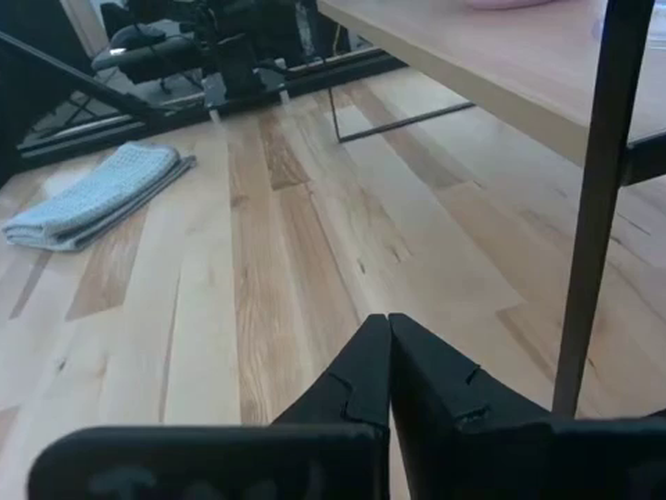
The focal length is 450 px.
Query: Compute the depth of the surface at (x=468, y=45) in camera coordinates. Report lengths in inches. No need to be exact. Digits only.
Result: 8
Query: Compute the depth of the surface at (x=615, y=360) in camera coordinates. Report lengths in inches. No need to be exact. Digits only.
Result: 9
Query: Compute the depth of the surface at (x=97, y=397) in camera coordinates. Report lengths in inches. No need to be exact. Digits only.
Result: 11
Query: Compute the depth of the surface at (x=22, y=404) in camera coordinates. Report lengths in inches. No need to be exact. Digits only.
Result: 11
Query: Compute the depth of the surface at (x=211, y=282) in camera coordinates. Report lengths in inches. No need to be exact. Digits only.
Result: 14
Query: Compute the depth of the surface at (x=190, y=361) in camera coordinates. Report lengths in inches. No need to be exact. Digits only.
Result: 11
